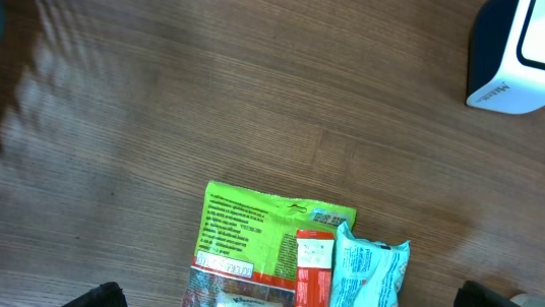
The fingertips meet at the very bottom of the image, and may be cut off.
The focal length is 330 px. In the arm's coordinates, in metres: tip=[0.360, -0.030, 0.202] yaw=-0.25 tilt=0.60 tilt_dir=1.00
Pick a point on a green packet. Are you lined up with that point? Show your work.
Green packet: at (252, 220)
Going straight down, the gripper lands at: (242, 247)
Gap right in the picture ~ 0.007 m
Gap up in the picture ~ 0.024 m
Picture right, in the arm's axes = (cos(yaw), sin(yaw)) = (cos(-0.25), sin(-0.25)) = (0.969, -0.247)
Picture up, in the arm's axes = (-sin(yaw), cos(yaw)) = (0.247, 0.969)
Move = gap right * picture right + gap up * picture up = 0.007 * (0.969, -0.247) + 0.024 * (0.247, 0.969) = (0.013, 0.022) m
Goal = tip + move = (0.360, -0.030) + (0.013, 0.022) = (0.373, -0.008) m
Distance to move = sqrt(0.013**2 + 0.022**2) = 0.026 m
Lined up (within 0.02 m)? 0.026 >= 0.02, so no
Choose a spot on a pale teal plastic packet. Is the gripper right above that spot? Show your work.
Pale teal plastic packet: at (369, 262)
Going straight down, the gripper lands at: (242, 247)
Gap right in the picture ~ 0.109 m
Gap up in the picture ~ -0.012 m
Picture right, in the arm's axes = (cos(yaw), sin(yaw)) = (cos(-0.25), sin(-0.25)) = (0.969, -0.247)
Picture up, in the arm's axes = (-sin(yaw), cos(yaw)) = (0.247, 0.969)
Move = gap right * picture right + gap up * picture up = 0.109 * (0.969, -0.247) + (-0.012) * (0.247, 0.969) = (0.103, -0.039) m
Goal = tip + move = (0.360, -0.030) + (0.103, -0.039) = (0.463, -0.069) m
Distance to move = sqrt(0.103**2 + (-0.039)**2) = 0.110 m
Lined up (within 0.02 m)? 0.110 >= 0.02, so no
